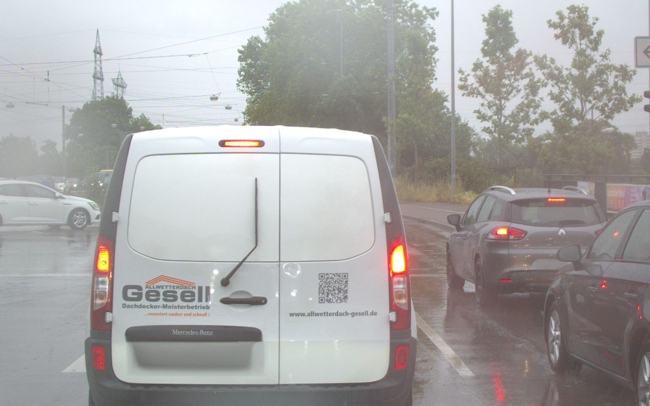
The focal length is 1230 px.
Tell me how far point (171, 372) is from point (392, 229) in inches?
52.1

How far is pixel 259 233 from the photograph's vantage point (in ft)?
20.2

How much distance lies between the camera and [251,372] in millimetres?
6175

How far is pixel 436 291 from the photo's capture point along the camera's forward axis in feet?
20.7

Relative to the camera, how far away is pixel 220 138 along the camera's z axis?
6.24 metres

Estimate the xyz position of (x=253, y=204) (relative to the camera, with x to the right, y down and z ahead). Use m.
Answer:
(-0.36, 0.01, 6.15)

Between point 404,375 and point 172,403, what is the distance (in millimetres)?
1182

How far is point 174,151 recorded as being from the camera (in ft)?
20.4

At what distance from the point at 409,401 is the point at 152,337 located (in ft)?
4.42

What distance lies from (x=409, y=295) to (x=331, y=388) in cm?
62

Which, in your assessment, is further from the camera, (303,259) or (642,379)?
(642,379)

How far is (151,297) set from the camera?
618cm

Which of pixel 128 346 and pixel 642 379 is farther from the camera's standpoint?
pixel 642 379

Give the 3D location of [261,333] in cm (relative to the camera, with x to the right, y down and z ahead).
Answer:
(-32, 65, 613)

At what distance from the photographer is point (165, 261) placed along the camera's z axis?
6.16 m

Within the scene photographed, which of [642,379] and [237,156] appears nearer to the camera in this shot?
[237,156]

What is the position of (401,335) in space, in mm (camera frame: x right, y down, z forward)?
(388, 667, 6223)

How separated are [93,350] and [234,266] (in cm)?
82

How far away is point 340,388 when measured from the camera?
6180 millimetres

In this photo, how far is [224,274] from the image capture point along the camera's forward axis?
617 cm

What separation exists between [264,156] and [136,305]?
986mm
